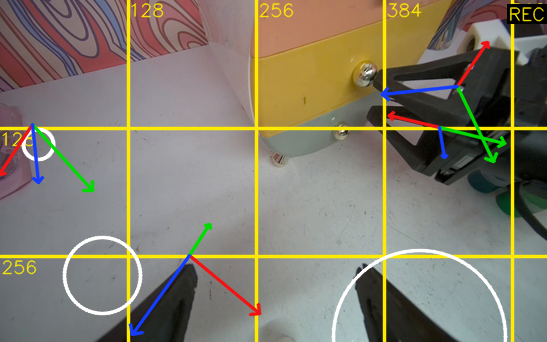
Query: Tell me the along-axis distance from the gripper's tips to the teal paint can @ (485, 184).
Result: Approx. 16.3 centimetres.
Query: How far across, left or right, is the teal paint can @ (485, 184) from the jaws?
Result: For the teal paint can @ (485, 184): 29.0 centimetres right.
